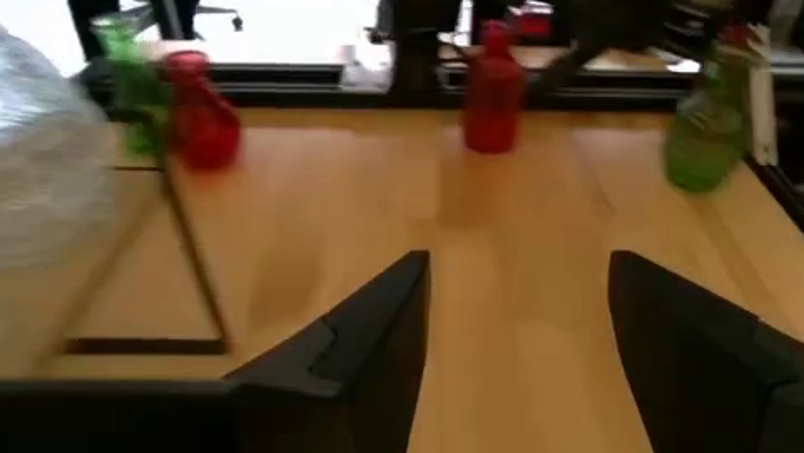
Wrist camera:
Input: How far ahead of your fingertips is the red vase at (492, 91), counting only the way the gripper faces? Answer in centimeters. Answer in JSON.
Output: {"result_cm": 42}
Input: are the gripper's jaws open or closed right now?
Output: open
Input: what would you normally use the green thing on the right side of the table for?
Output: it looks like a vase or bottle, so it's for holding flowers or liquid.
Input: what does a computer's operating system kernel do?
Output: it manages the hardware and shares resources like memory and cpu time between programs.
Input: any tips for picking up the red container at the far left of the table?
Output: grip it gently and keep it upright
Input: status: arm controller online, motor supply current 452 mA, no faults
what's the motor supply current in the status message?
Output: the motor supply current is 452 mA.
